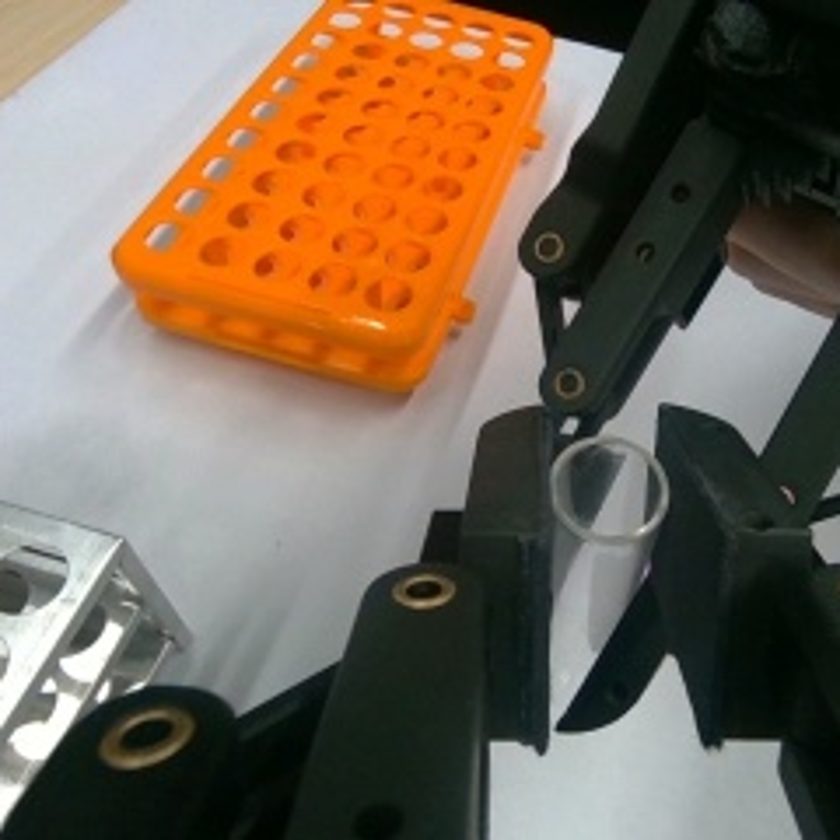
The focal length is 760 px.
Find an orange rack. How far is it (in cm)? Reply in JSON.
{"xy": [299, 253], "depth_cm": 29.5}
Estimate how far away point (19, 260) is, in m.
0.337
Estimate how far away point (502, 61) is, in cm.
40.1
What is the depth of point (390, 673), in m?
0.060
